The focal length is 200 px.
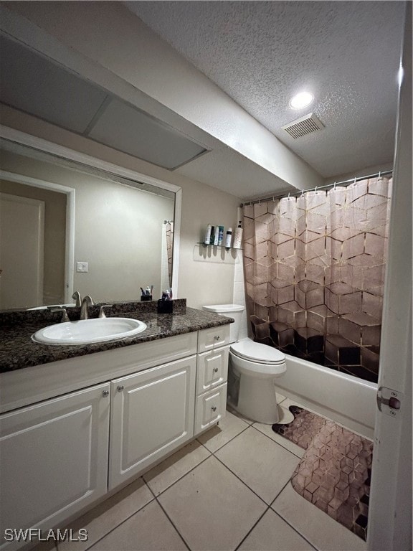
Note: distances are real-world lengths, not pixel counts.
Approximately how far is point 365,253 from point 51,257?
212 centimetres

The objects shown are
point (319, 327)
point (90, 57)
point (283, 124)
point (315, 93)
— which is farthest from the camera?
point (319, 327)

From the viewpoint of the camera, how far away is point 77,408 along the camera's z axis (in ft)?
2.76

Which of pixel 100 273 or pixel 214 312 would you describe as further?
pixel 214 312

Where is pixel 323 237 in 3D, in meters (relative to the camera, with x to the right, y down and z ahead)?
(0.99, -0.32, 1.70)

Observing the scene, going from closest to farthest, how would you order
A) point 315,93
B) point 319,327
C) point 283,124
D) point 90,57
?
point 90,57 < point 315,93 < point 283,124 < point 319,327

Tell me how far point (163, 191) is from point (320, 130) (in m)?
1.24

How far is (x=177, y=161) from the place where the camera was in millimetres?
1473

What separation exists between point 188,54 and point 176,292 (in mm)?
1435

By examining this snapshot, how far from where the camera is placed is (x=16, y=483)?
72 centimetres

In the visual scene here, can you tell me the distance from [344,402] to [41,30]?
2.59 metres

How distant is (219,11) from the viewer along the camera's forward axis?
0.83 metres

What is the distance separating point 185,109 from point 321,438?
2.24 metres

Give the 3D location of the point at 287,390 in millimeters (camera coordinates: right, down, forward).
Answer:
(754, 1076, 1879)

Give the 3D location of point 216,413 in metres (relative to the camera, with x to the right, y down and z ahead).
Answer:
(0.07, 0.96, 1.40)

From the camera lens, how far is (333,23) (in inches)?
33.3

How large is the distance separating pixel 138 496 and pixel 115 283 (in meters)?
1.18

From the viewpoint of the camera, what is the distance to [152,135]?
121 centimetres

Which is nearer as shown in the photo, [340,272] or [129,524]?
[129,524]

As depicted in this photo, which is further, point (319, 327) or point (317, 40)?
point (319, 327)

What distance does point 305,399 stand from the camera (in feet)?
5.81

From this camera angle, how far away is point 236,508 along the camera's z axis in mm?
987

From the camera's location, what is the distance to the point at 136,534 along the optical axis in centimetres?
88
